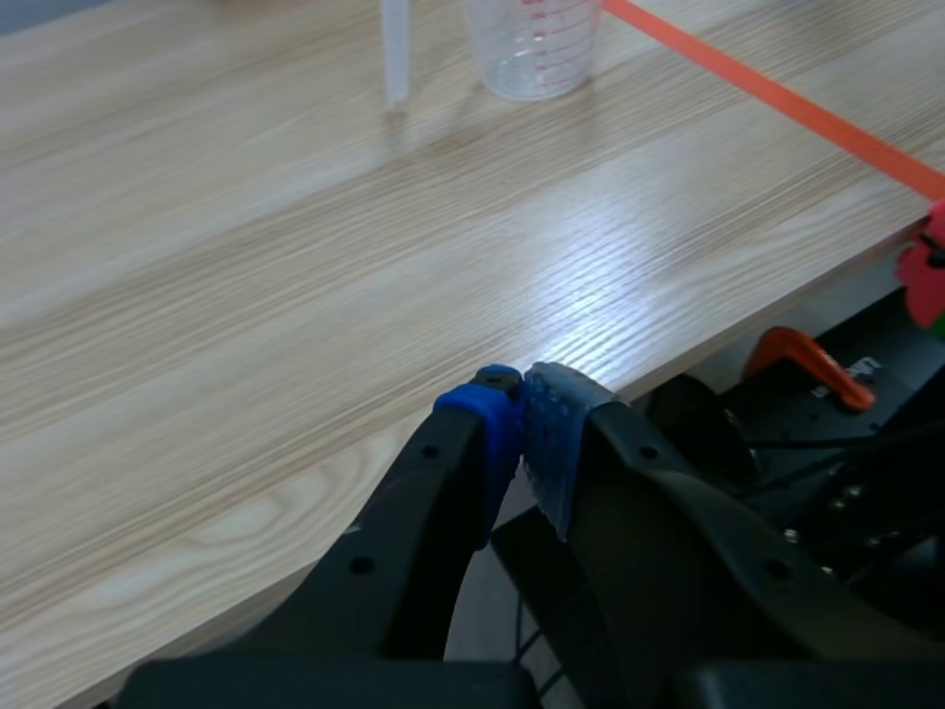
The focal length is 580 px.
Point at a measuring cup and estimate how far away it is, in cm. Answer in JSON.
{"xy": [533, 45], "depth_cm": 32.3}
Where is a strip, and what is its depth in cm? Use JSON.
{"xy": [851, 139], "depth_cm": 31.1}
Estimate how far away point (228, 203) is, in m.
0.342
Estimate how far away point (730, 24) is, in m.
0.390
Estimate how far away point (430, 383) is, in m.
0.254
